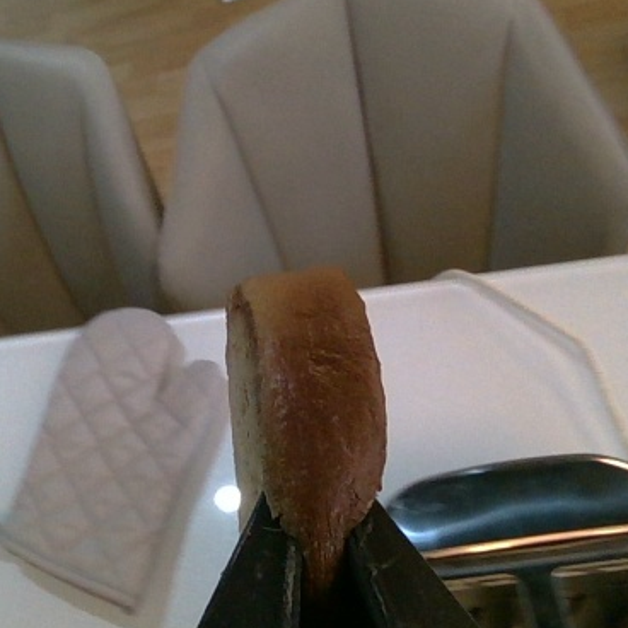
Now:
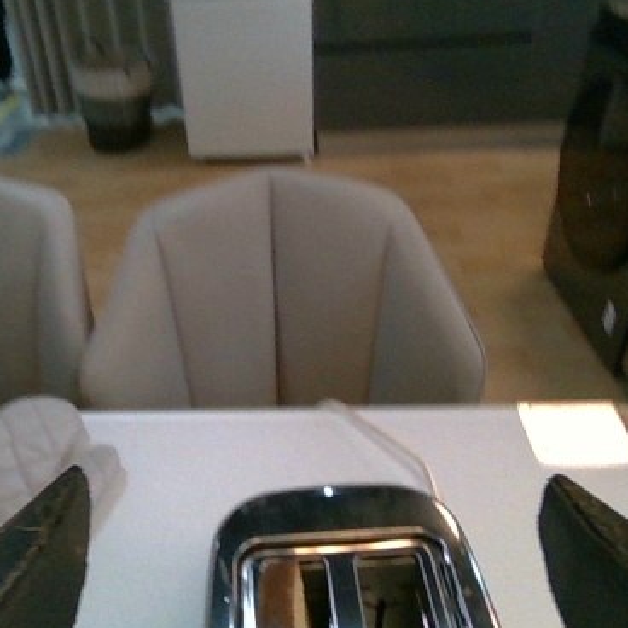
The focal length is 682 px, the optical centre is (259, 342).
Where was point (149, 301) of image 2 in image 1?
[220, 170]
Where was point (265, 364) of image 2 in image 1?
[364, 218]
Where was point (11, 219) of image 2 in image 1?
[42, 92]
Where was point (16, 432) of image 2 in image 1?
[104, 358]
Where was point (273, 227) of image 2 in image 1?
[357, 49]
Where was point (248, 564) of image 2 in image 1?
hidden
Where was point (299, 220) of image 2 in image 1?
[388, 34]
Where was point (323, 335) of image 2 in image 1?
[431, 175]
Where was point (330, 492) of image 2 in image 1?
[504, 474]
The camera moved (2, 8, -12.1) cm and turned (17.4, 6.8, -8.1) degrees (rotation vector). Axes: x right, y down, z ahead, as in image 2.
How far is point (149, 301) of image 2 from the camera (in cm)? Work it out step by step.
Same point in image 1: (220, 170)
Lens distortion: small
Corrected for the turn = (220, 170) rotated by (-17.4, -6.8, 8.1) degrees = (150, 370)
Parallax in y = 370 - 301 = 69 px
Pixels from centre = 370 - 342 = 28 px
Depth = (focal length * move down - pixels from centre * move ahead) / parallax = (682 * 8 - 28 * (-12.1)) / 69 = (5456 - (-338.8)) / 69 = 5794.8 / 69 = 84.0 cm
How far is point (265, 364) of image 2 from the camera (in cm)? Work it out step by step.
Same point in image 1: (364, 218)
Lens distortion: small
Corrected for the turn = (364, 218) rotated by (-17.4, -6.8, 8.1) degrees = (283, 437)
Parallax in y = 437 - 364 = 73 px
Pixels from centre = 437 - 342 = 95 px
Depth = (focal length * move down - pixels from centre * move ahead) / parallax = (682 * 8 - 95 * (-12.1)) / 73 = (5456 - (-1149.5)) / 73 = 6605.5 / 73 = 90.5 cm
